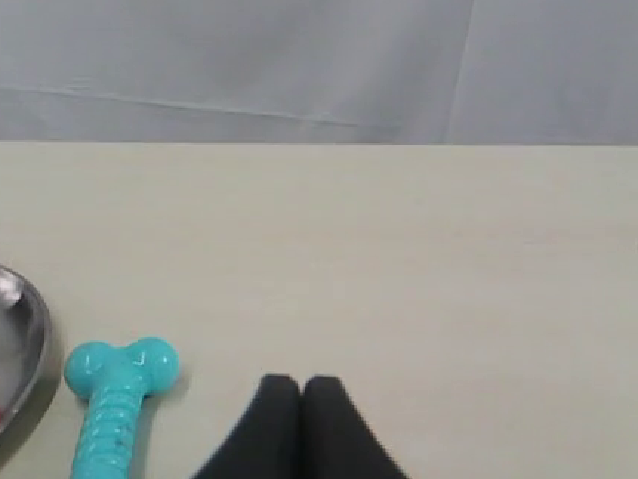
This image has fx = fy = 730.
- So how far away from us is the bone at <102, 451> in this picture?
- 0.328 meters
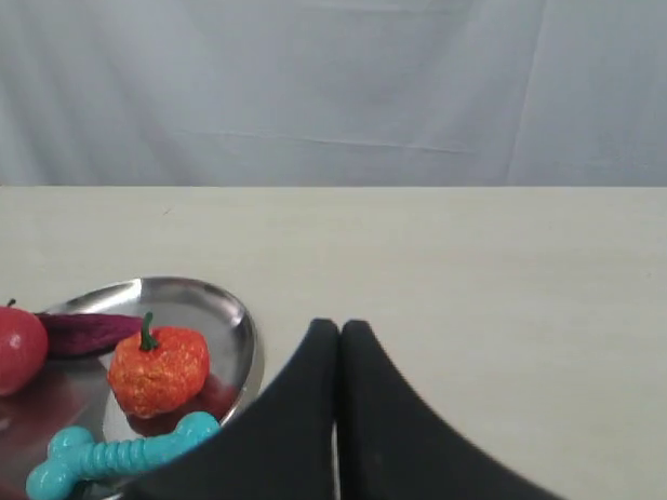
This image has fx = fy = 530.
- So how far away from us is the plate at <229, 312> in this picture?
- 0.532 meters
